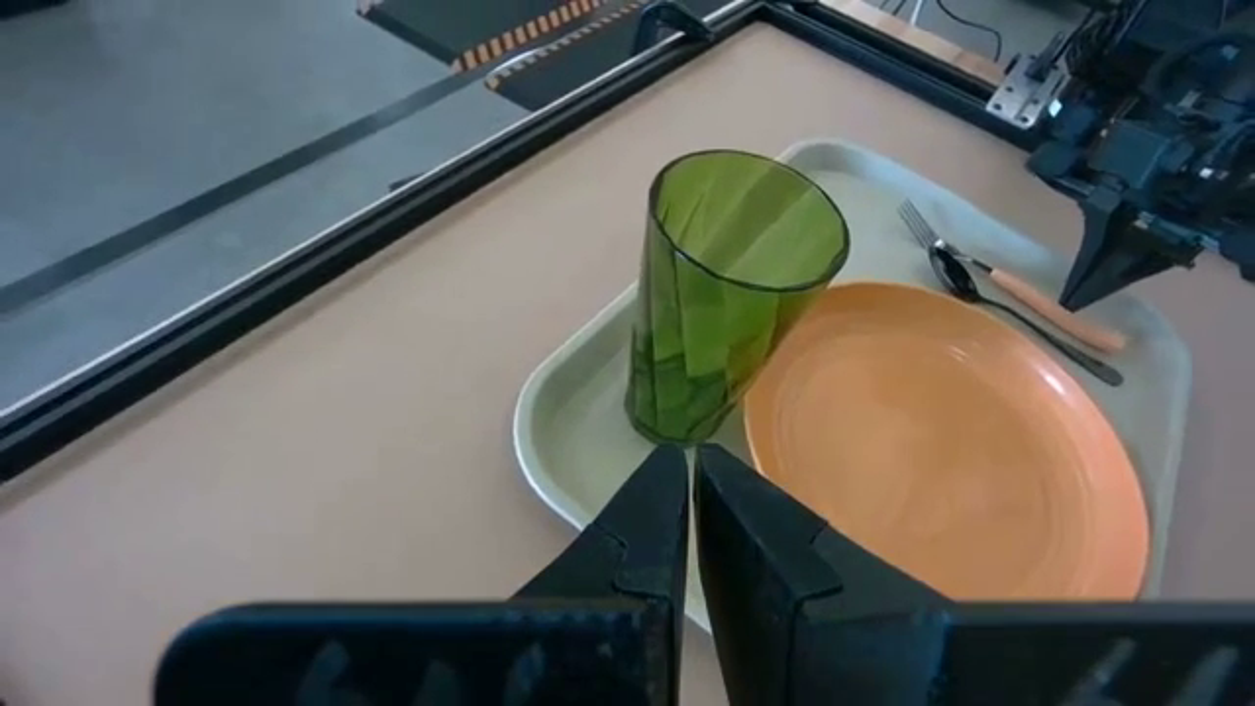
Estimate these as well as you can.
For someone standing opposite the camera and facing it, is the spoon seen at [952, 273] to their right or left of the cup seen at [748, 234]? Answer: Left.
Suppose the spoon seen at [952, 273] and the cup seen at [748, 234] swapped spots. In the image, which side of the cup seen at [748, 234] would the spoon seen at [952, 273] then be on: left or right? Answer: Left.
In the OpenGL convention, where the camera looks down the negative z axis, which object has the more negative z value, the spoon seen at [952, 273] or the cup seen at [748, 234]? Answer: The spoon.
Which side edge of the image is the plate seen at [926, 430] close to, left or right? Answer: Right.
Which of the cup seen at [748, 234] or the spoon seen at [952, 273] could the wrist camera touch with a longer straight move? Answer: The spoon.
